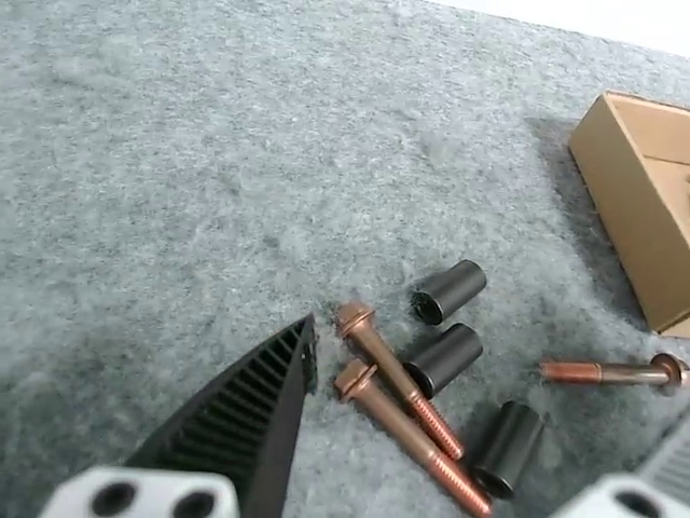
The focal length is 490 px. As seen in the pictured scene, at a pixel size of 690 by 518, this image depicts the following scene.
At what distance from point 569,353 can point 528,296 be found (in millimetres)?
30

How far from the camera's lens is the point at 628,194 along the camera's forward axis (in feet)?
0.859

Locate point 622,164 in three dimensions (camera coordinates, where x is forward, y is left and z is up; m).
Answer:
(0.270, -0.155, 0.053)

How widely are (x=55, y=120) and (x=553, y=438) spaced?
0.261m

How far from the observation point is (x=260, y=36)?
30.0 cm

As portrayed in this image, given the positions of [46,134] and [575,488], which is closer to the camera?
[575,488]

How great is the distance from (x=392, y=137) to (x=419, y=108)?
0.114 feet

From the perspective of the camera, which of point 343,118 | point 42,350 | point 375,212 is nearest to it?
point 42,350

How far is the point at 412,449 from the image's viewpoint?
175mm

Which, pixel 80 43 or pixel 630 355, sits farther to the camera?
pixel 80 43

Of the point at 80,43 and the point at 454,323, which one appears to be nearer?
the point at 454,323

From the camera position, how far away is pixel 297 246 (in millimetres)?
217

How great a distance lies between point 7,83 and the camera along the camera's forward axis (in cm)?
23.8

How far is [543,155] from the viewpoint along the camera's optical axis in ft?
0.953

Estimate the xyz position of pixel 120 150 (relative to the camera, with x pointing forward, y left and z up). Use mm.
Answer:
(228, 104, 51)

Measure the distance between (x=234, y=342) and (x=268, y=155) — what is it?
0.103 meters

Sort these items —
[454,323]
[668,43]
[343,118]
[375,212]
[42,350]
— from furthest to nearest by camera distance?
[668,43]
[343,118]
[375,212]
[454,323]
[42,350]

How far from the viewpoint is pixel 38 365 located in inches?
6.58

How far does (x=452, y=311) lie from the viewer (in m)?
0.208

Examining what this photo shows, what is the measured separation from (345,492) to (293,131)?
0.581ft

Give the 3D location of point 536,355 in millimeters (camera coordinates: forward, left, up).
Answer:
(211, -84, -41)

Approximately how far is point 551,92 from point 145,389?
12.23 inches

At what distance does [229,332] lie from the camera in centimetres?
18.8
